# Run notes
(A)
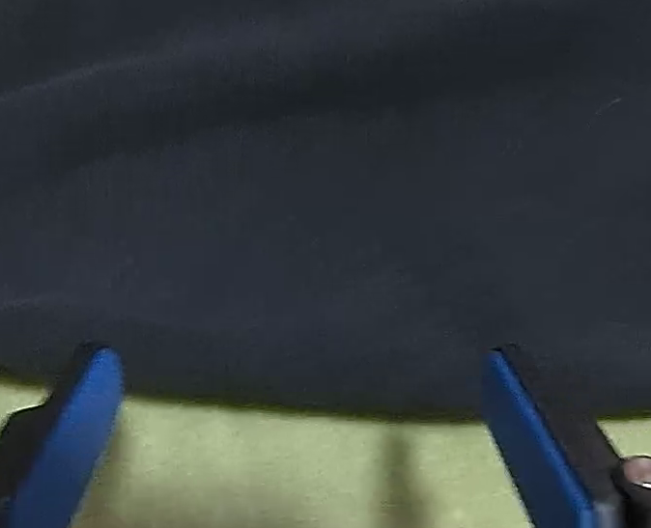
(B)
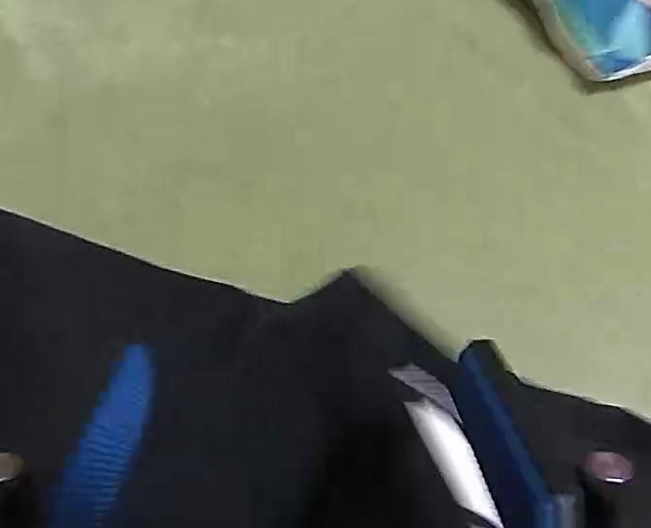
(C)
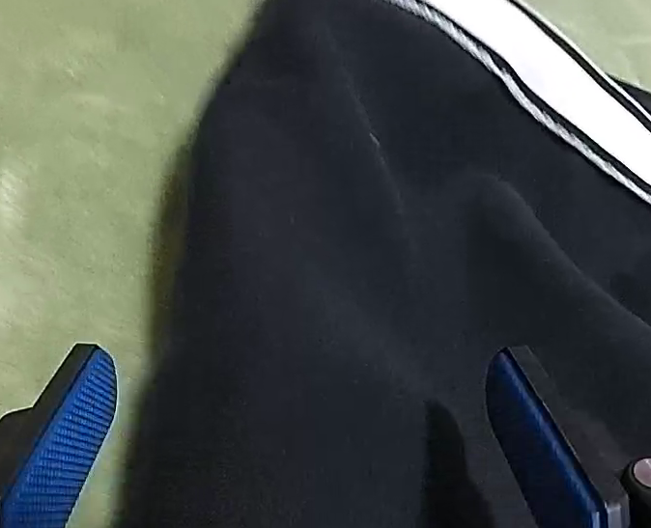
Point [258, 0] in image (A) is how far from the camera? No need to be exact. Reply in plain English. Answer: Point [258, 0] in image (A) has a depth from the camera of 0.21 metres.
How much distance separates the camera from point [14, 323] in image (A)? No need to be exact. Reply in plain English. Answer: Point [14, 323] in image (A) is at a depth of 0.15 metres.
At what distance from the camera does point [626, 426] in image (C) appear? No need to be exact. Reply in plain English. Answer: Point [626, 426] in image (C) appears at a camera distance of 0.15 metres.
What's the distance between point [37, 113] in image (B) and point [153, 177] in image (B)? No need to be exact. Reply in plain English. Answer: Point [37, 113] in image (B) and point [153, 177] in image (B) sit about 0.08 metres from each other.
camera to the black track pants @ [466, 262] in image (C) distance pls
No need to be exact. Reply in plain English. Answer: The distance between the lens and the black track pants @ [466, 262] in image (C) is 0.16 metres.
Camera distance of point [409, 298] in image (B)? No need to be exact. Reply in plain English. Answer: Point [409, 298] in image (B) is at a depth of 0.28 metres.
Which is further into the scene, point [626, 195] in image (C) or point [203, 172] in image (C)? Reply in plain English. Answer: Comparing point [203, 172] in image (C) and point [626, 195] in image (C), the more distant object is point [626, 195] in image (C).
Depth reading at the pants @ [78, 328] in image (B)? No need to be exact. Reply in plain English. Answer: In camera coordinates, the pants @ [78, 328] in image (B) has a depth of 0.22 metres.
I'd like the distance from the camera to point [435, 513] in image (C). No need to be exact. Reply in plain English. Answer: The camera is separated from point [435, 513] in image (C) by 0.12 metres.
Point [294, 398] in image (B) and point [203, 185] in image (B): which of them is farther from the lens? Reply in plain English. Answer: Between point [294, 398] in image (B) and point [203, 185] in image (B), the object deeper in the scene is point [203, 185] in image (B).
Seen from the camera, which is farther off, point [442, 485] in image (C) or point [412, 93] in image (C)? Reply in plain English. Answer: Of point [442, 485] in image (C) and point [412, 93] in image (C), the one farther from the camera is point [412, 93] in image (C).
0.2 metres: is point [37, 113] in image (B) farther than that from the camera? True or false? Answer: True
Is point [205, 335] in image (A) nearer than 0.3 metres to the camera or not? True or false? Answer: True
